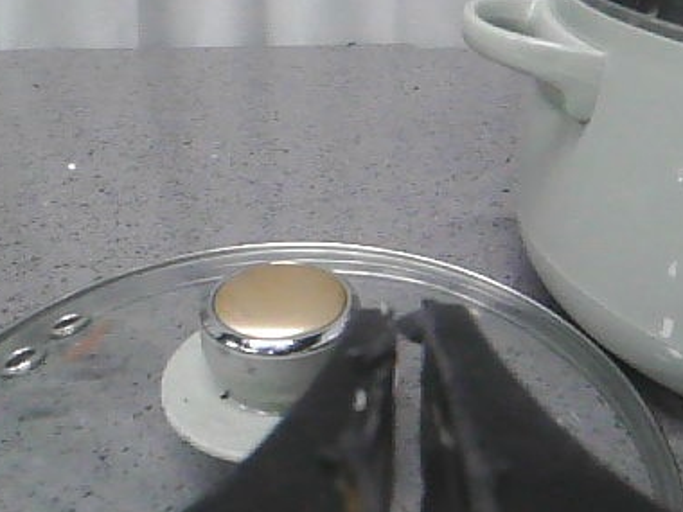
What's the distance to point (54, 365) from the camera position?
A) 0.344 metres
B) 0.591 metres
A
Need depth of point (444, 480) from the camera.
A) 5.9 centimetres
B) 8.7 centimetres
B
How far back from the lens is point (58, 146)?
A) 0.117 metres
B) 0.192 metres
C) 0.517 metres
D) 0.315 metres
C
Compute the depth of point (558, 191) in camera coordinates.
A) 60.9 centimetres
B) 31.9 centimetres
B
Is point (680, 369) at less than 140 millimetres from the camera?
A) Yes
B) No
B
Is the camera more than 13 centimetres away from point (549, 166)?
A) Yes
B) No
A
